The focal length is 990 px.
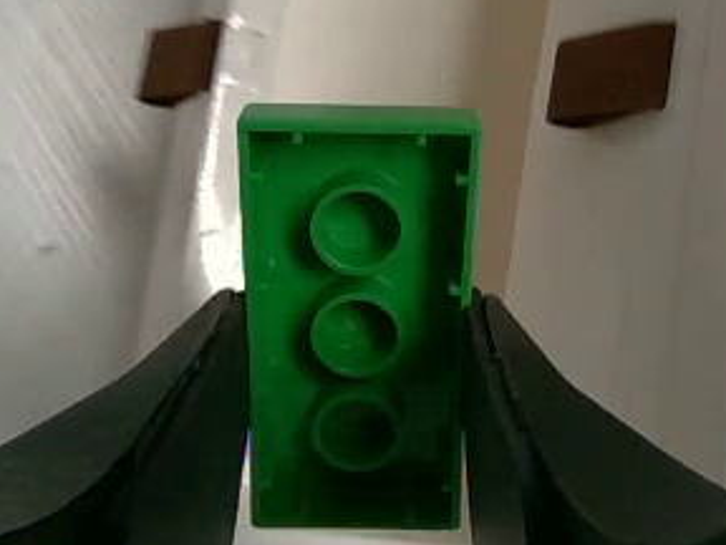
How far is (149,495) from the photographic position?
0.087 meters

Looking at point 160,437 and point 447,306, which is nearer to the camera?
point 160,437

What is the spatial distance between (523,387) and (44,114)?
1.007ft

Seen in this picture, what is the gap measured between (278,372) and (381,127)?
3.9 cm

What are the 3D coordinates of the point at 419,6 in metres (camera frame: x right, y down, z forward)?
(0.020, -0.092, 0.337)

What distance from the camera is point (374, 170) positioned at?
0.131 metres

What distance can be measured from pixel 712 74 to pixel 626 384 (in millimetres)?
65

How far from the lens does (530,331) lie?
241mm

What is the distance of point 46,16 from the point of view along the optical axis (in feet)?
1.219

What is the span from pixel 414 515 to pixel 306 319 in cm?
3.6

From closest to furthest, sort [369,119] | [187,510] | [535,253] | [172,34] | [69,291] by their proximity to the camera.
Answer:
[187,510] < [369,119] < [535,253] < [172,34] < [69,291]

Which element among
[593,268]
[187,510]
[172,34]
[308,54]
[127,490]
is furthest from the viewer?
[308,54]

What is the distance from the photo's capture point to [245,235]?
5.22 inches

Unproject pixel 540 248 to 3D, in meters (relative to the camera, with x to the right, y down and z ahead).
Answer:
(0.044, -0.006, 0.243)

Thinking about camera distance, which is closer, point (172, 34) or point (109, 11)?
point (172, 34)

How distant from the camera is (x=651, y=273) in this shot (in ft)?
0.662

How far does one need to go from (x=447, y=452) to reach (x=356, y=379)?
18 mm

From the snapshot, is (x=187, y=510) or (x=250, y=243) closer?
(x=187, y=510)

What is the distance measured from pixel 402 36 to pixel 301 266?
0.709ft

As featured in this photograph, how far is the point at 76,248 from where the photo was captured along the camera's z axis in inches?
14.69

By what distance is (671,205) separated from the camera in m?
0.199

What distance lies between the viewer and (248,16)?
24.4 cm

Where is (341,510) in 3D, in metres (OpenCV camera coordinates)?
(-0.003, 0.036, 0.151)
